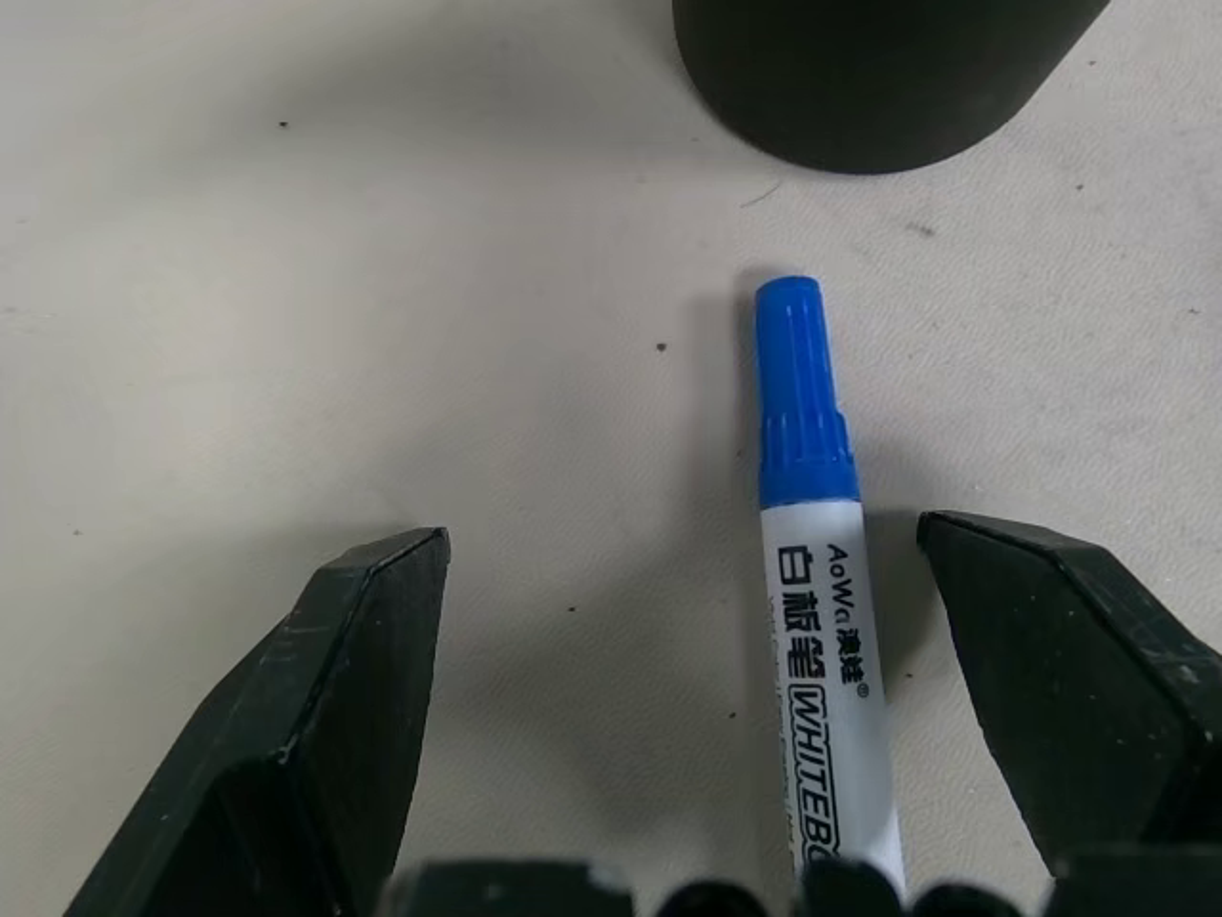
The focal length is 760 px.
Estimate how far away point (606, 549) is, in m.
0.102
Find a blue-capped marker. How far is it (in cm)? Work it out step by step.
Position in the image: (829, 673)
Edge pixels: (771, 593), (867, 582)
Size in pixels = √((867 - 771)² + (593 - 582)²) = 97 px
True size ≈ 1.2 cm
Distance from the camera = focal length × true size / size in pixels = 760 × 1.2 / 97 = 9.4 cm
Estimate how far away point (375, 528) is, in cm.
10.6
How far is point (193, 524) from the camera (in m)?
0.109
